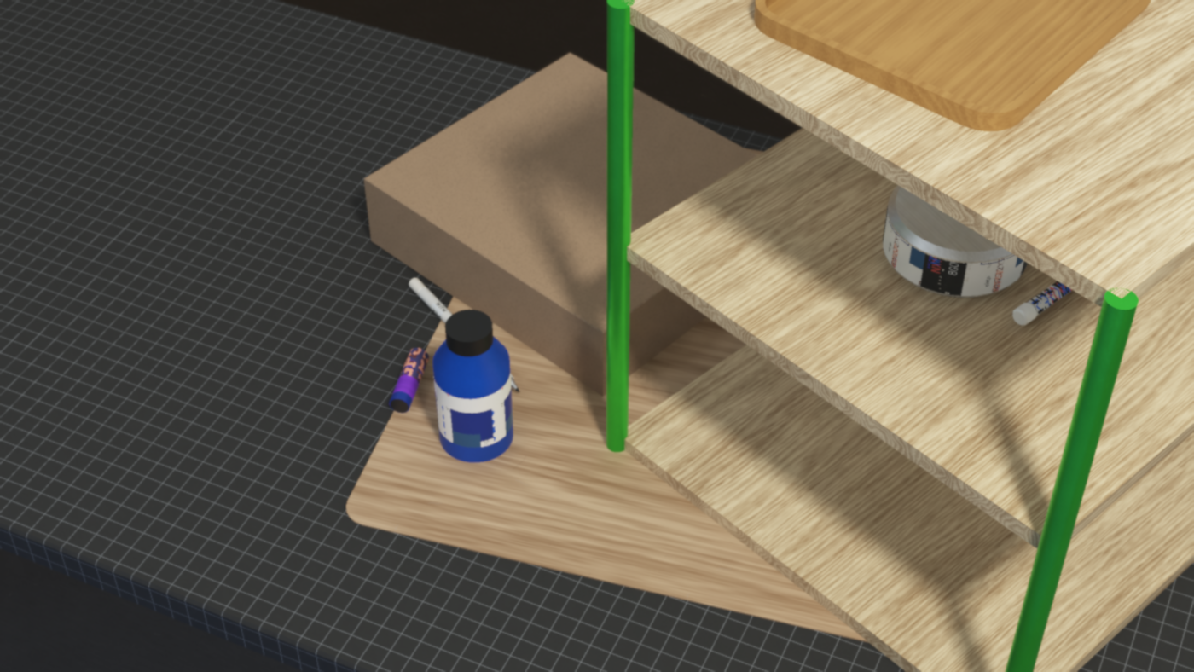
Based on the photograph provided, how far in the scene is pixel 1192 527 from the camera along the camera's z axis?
1122mm

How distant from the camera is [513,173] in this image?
129.8 centimetres

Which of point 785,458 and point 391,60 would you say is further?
point 391,60

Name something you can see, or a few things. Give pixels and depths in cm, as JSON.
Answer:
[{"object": "bottle", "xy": [472, 389], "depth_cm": 112.9}]

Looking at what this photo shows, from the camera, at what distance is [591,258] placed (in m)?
1.231

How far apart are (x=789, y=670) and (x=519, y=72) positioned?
2.064 ft

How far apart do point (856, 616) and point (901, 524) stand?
0.265 feet

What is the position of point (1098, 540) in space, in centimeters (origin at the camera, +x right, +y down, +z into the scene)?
(31.3, 12.7, 111.5)

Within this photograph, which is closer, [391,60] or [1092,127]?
[1092,127]

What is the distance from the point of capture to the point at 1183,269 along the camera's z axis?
104.5cm

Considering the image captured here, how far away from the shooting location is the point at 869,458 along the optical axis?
1.165 metres

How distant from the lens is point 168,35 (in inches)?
60.40

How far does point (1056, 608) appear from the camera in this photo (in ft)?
3.534

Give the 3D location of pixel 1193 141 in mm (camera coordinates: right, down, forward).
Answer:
(287, -94, 860)

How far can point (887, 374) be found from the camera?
98.3cm

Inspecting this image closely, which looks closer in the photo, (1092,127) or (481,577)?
(1092,127)

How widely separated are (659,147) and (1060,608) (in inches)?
17.86

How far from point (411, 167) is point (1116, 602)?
57.7 centimetres
